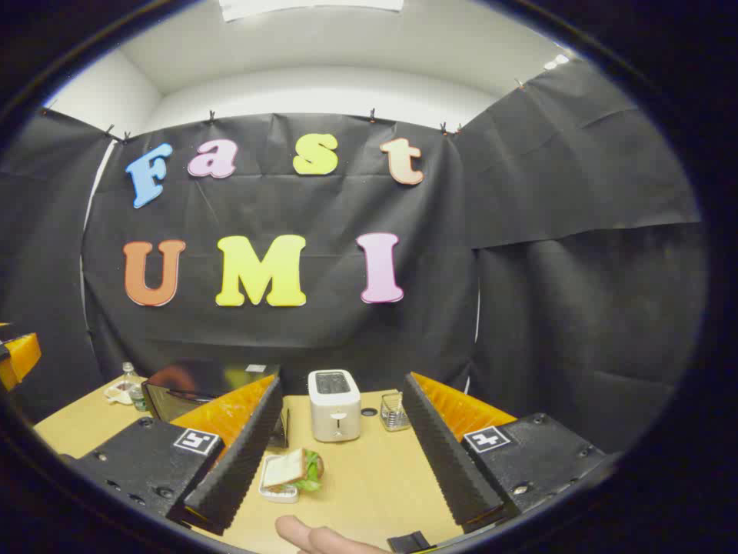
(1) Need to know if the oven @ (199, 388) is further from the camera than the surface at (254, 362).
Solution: no
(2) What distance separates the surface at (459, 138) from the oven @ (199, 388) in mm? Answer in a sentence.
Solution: As the crow flies, the surface at (459, 138) to the oven @ (199, 388) is 1535 mm.
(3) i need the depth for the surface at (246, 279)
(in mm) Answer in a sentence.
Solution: Looking through the camera, the surface at (246, 279) is about 828 mm away.
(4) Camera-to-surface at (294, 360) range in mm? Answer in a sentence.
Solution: The surface at (294, 360) appears at a camera distance of 838 mm.
